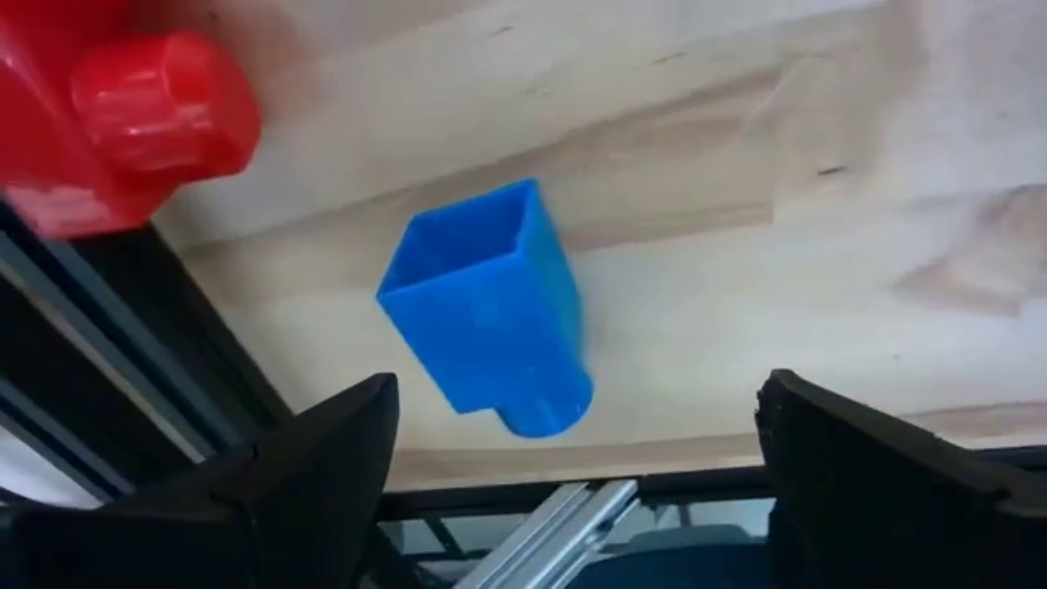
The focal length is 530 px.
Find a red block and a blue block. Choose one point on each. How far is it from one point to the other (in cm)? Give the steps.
Red block: pixel (121, 121), depth ≈ 9.1 cm
Blue block: pixel (488, 306), depth ≈ 10.5 cm
Gap in the image plane ≈ 7.1 cm
Depth gap = 10.5 − 9.1 = 1.4 cm
Total distance = √(gap in the image plane² + depth gap²) = √(7.1² + 1.4²) = 7.2 cm
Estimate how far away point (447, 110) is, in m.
0.112
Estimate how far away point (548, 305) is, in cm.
10.8
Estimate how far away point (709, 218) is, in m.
0.124
